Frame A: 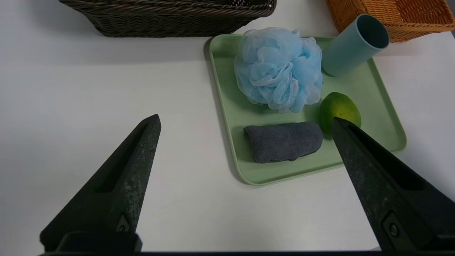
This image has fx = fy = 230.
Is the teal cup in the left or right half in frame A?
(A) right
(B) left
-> (A)
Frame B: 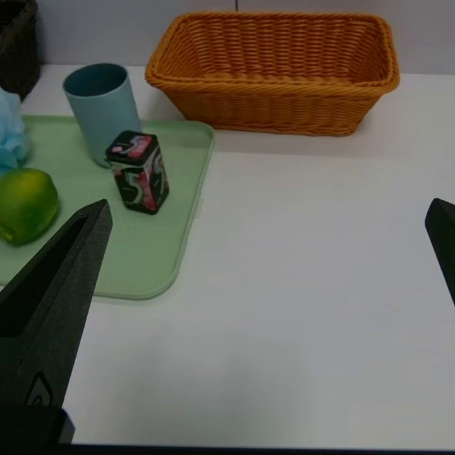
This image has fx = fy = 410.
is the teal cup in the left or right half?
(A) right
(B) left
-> (B)
